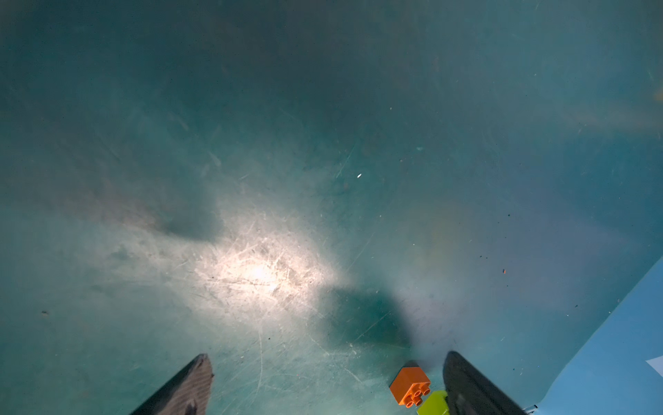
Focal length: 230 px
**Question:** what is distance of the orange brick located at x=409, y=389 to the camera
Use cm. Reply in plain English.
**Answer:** Measured from the camera, the orange brick located at x=409, y=389 is 25.3cm away.

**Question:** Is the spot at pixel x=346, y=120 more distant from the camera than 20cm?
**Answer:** nope

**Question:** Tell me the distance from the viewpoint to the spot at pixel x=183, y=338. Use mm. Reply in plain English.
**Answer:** The spot at pixel x=183, y=338 sits 143mm from the camera.

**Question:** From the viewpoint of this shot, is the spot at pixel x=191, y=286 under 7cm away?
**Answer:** nope

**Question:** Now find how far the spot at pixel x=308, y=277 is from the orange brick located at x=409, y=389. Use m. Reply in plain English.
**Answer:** The Euclidean distance from the orange brick located at x=409, y=389 to the spot at pixel x=308, y=277 measures 0.195m.

